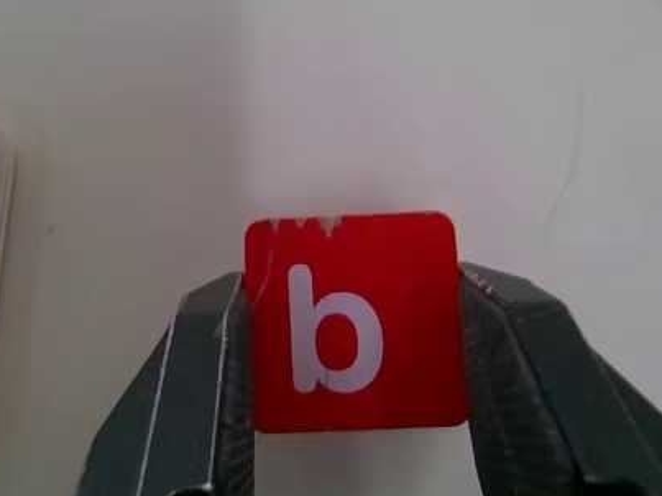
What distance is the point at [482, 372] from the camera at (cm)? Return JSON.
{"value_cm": 8.5}
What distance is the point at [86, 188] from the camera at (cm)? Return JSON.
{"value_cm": 10.8}
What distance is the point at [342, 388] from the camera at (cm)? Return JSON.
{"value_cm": 9.3}
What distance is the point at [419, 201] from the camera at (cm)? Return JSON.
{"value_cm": 11.0}
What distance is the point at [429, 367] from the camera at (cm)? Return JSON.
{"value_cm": 9.3}
